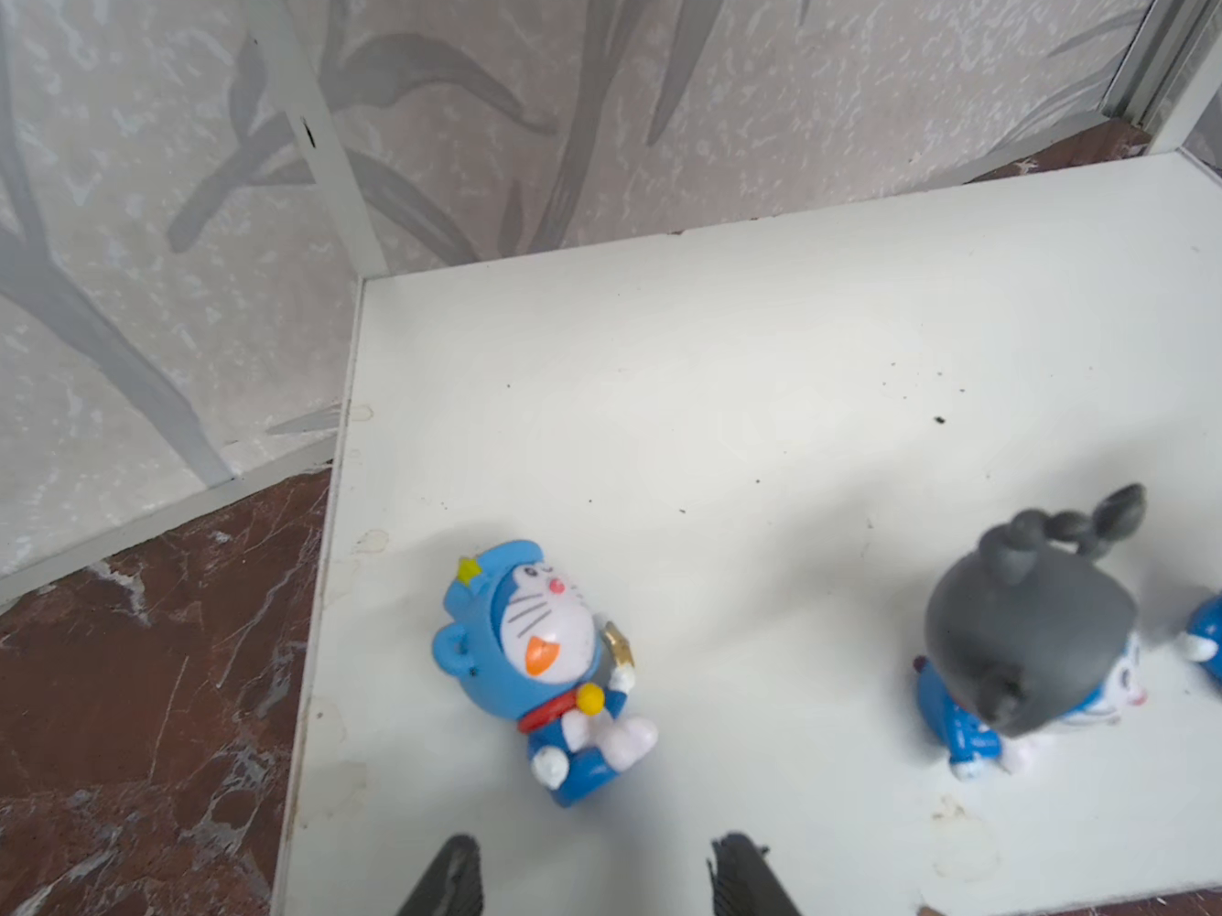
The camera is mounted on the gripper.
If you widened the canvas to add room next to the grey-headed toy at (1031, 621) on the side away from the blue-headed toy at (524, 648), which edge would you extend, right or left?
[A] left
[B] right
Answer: B
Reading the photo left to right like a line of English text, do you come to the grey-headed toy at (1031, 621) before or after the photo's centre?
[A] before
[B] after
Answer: B
